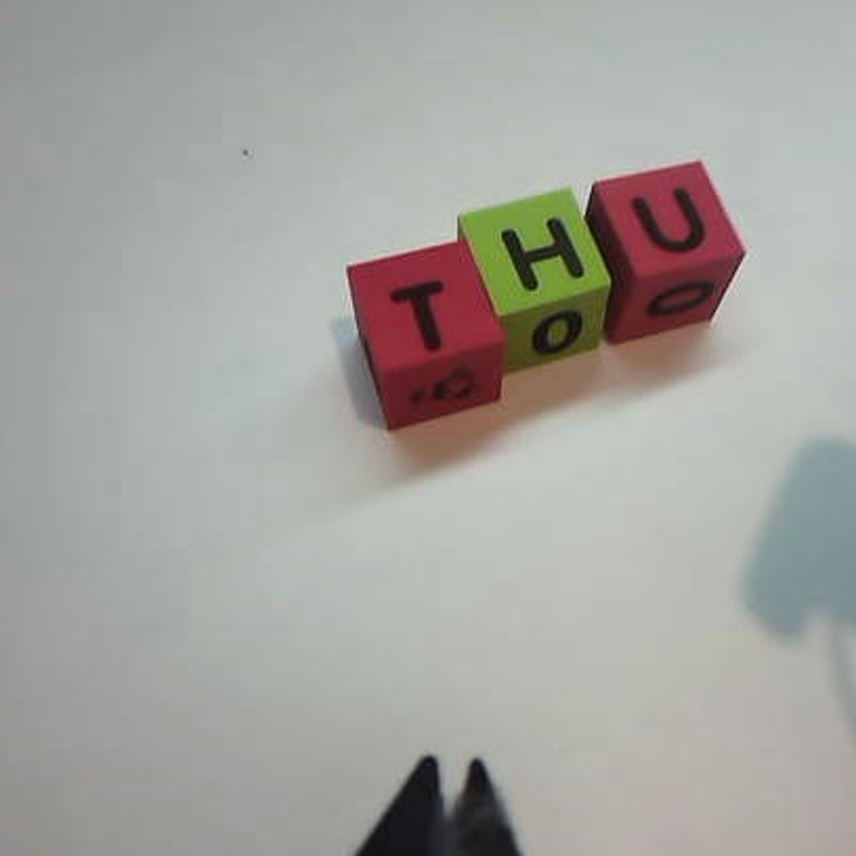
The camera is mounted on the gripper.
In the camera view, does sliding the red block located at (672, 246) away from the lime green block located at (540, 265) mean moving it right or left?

right

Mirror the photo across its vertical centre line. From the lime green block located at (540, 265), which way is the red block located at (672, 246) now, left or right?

left

